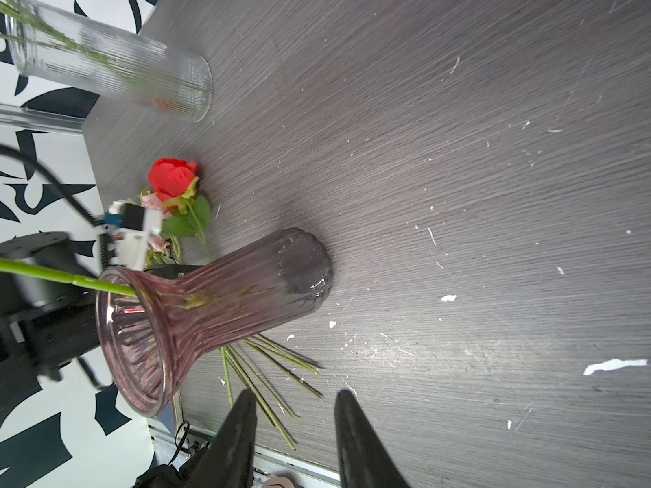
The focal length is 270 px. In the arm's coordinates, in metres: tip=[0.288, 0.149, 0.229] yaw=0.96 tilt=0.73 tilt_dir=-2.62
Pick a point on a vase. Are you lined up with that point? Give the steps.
Vase: pixel (82, 53)
Where the gripper would land if it went straight down: (435, 269)
Error right in the picture ≈ -0.333 m
Error up in the picture ≈ 0.209 m
Picture right, in the arm's axes = (cos(yaw), sin(yaw)) = (cos(0.96), sin(0.96)) = (0.574, 0.819)
Picture up, in the arm's axes = (-sin(yaw), cos(yaw)) = (-0.819, 0.574)
Move = error right * picture right + error up * picture up = -0.333 * (0.574, 0.819) + 0.209 * (-0.819, 0.574) = (-0.362, -0.153) m
Target = tip + move = (0.288, 0.149) + (-0.362, -0.153) = (-0.074, -0.004) m
Distance to move = sqrt((-0.362)^2 + (-0.153)^2) = 0.393 m
Lined up (within 0.02 m)? 0.393 >= 0.02, so no
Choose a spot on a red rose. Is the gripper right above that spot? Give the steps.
Red rose: pixel (172, 173)
Where the gripper would land if it went straight down: (435, 269)
Error right in the picture ≈ -0.363 m
Error up in the picture ≈ 0.095 m
Picture right, in the arm's axes = (cos(yaw), sin(yaw)) = (cos(0.96), sin(0.96)) = (0.574, 0.819)
Picture up, in the arm's axes = (-sin(yaw), cos(yaw)) = (-0.819, 0.574)
Move = error right * picture right + error up * picture up = -0.363 * (0.574, 0.819) + 0.095 * (-0.819, 0.574) = (-0.286, -0.243) m
Target = tip + move = (0.288, 0.149) + (-0.286, -0.243) = (0.002, -0.094) m
Distance to move = sqrt((-0.286)^2 + (-0.243)^2) = 0.375 m
Lined up (within 0.02 m)? 0.375 >= 0.02, so no
